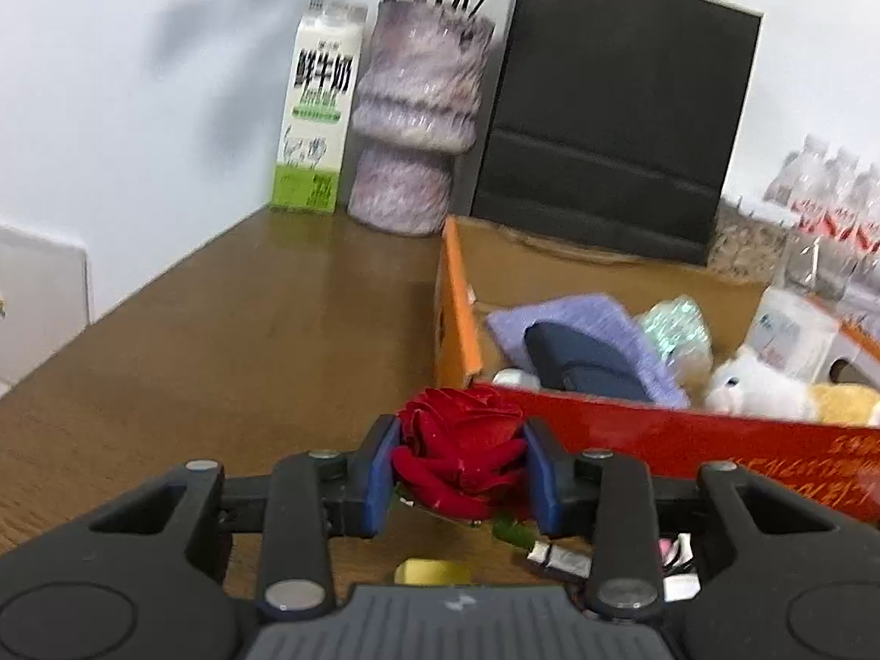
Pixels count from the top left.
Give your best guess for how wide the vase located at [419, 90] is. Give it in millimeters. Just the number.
126
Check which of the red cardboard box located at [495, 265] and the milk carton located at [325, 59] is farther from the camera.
milk carton
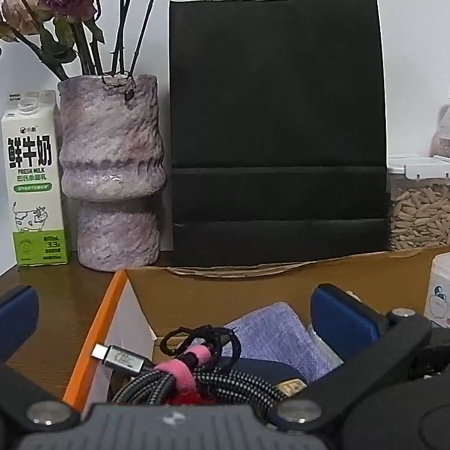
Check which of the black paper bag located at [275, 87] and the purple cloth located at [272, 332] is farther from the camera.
black paper bag
